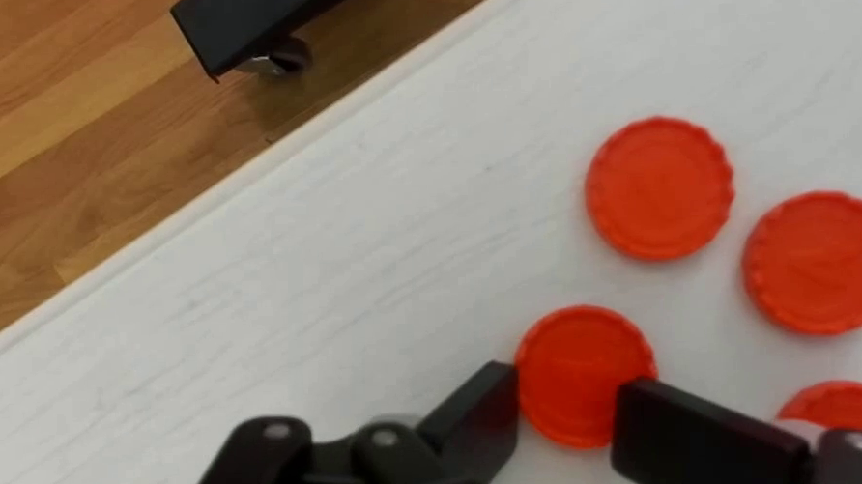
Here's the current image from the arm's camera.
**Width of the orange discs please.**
3.2 centimeters.

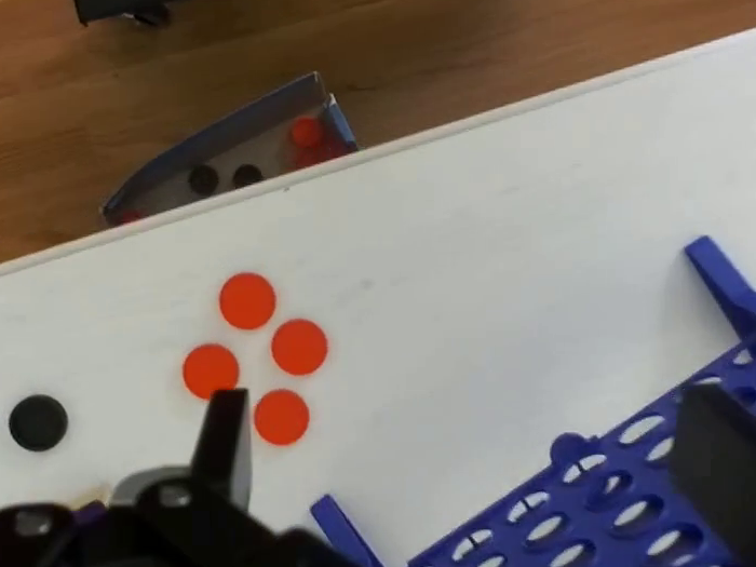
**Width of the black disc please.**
3.5 centimeters.

